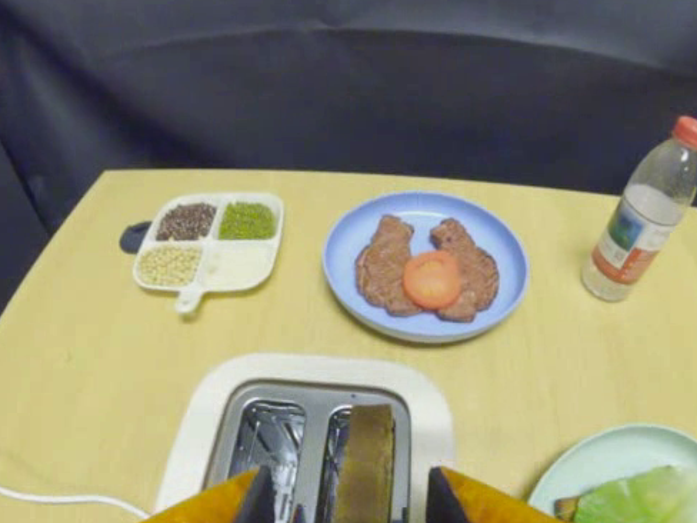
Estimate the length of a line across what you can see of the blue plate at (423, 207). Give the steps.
True size ≈ 20.7 cm
Opposite edges: (324, 267), (527, 267)
Apparent size = 527 − 324 = 203 px
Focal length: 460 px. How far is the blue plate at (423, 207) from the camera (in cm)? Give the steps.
Distance from the camera = focal length × true size / apparent size = 460 × 20.7 / 203 = 46.9 cm
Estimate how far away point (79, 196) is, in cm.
70.3
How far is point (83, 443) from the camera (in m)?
0.302
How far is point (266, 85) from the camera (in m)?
0.588
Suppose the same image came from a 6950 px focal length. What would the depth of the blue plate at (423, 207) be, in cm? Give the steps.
Distance from the camera = focal length × true size / apparent size = 6950 × 20.7 / 203 = 708.7 cm
